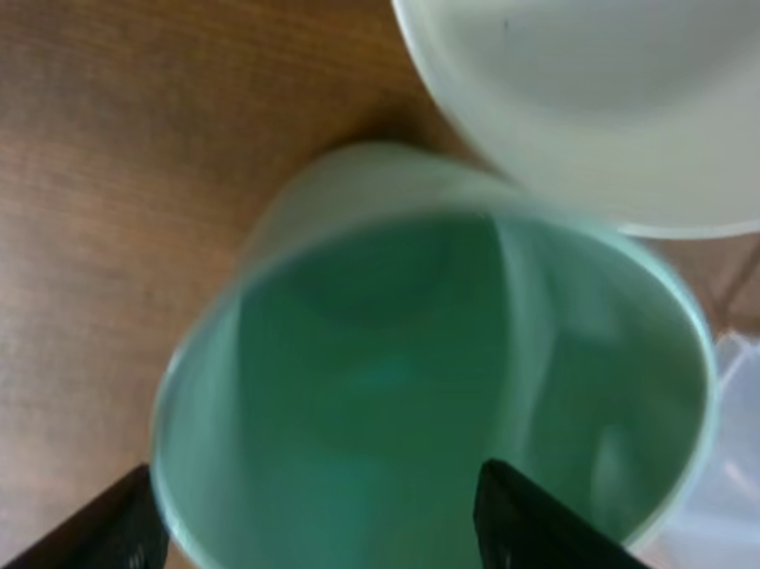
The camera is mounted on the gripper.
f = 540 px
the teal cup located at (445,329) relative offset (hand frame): 0.03m right, 0.00m up, 0.06m forward.
